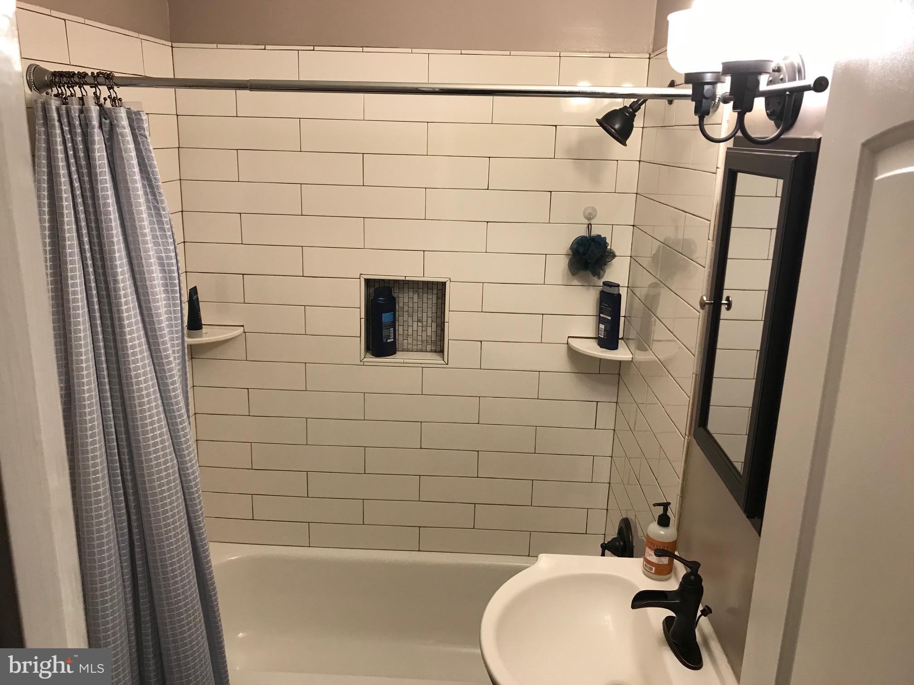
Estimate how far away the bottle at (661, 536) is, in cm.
170.4
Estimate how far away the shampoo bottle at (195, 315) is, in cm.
238.7
